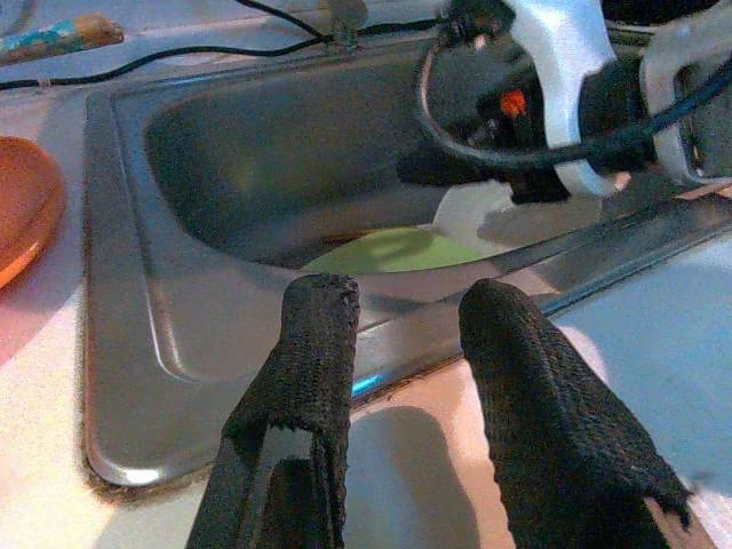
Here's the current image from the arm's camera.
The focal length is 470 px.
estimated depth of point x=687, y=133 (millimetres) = 172
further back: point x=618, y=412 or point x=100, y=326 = point x=100, y=326
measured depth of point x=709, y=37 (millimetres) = 151
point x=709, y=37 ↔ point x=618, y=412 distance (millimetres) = 151
